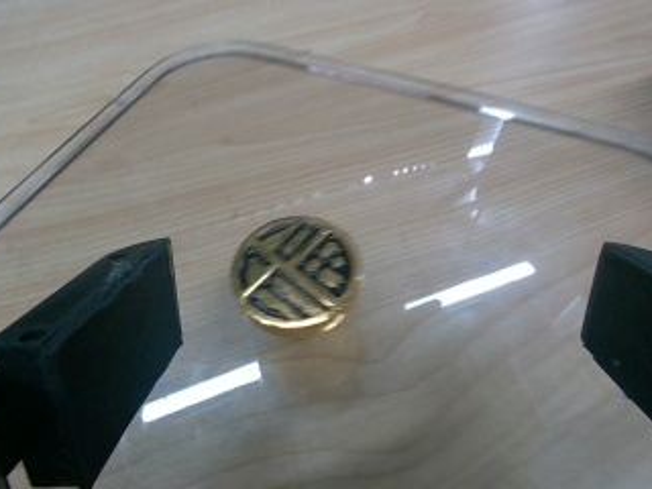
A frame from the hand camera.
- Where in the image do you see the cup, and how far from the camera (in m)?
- cup not visible
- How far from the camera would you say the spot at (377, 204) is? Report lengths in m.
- 0.165 metres
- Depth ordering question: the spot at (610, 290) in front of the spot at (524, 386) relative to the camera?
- yes
